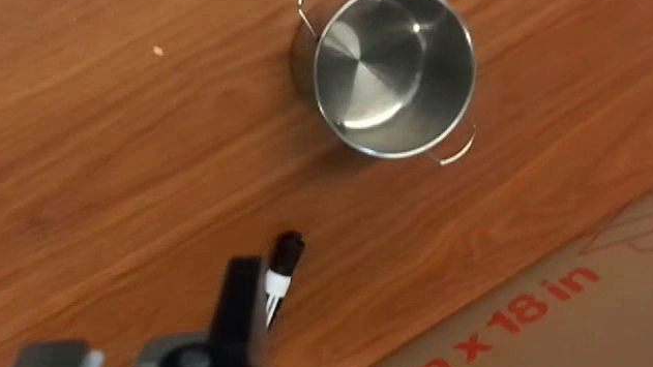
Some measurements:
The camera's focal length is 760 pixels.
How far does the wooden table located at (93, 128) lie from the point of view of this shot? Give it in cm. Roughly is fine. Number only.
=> 43
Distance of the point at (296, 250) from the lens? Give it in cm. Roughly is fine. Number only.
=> 48
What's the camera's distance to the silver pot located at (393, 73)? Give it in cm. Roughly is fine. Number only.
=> 46
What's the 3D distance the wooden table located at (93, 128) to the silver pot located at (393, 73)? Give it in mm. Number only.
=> 179
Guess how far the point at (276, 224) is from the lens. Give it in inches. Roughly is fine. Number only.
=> 19
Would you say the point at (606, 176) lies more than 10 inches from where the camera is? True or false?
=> true
